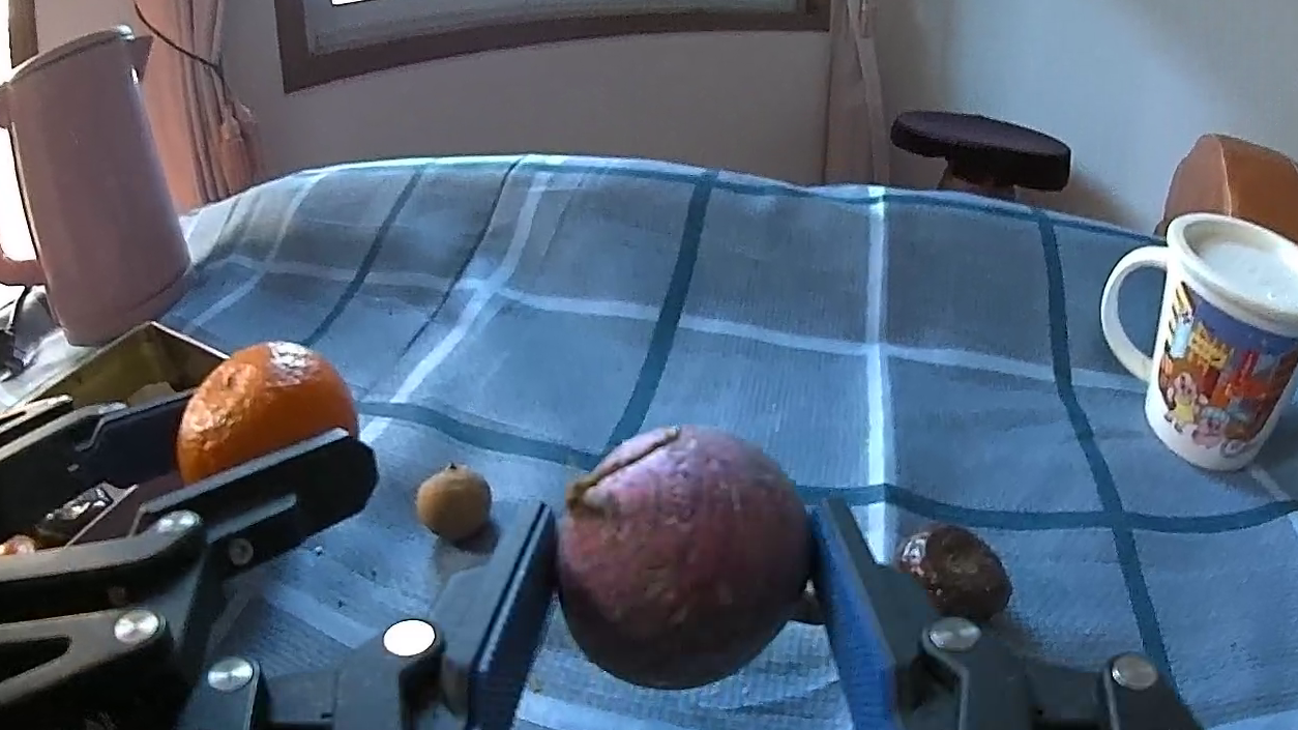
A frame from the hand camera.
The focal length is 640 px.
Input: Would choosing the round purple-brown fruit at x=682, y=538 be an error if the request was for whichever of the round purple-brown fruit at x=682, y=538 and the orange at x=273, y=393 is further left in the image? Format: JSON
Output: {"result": "yes"}
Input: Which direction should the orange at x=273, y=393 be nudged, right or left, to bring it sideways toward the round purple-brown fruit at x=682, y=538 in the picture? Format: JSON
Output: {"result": "right"}
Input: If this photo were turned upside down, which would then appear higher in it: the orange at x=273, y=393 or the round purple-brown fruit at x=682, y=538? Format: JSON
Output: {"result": "the round purple-brown fruit"}
